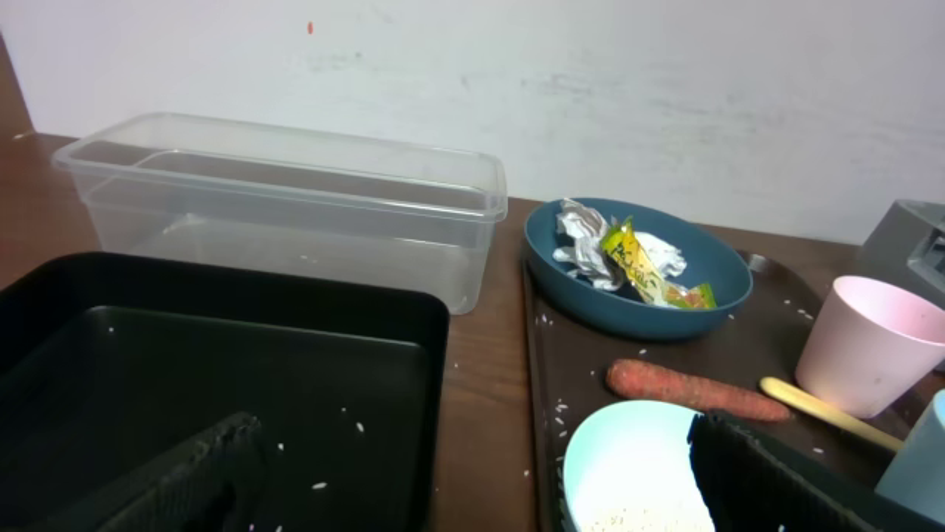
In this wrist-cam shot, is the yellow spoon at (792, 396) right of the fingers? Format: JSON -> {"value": true}
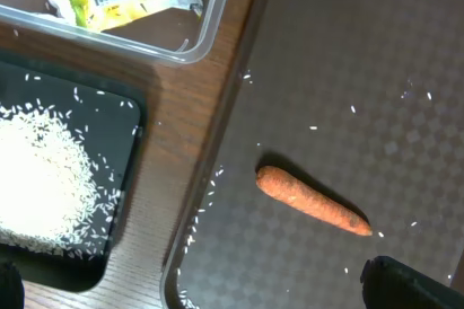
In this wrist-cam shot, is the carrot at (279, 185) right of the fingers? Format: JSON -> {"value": true}
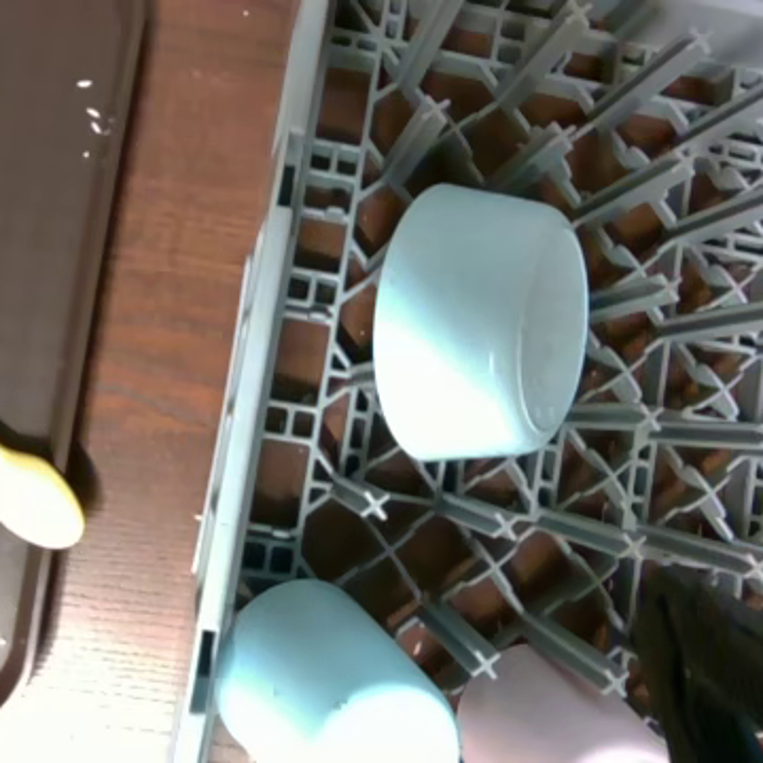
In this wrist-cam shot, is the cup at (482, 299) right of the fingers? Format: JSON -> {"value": true}
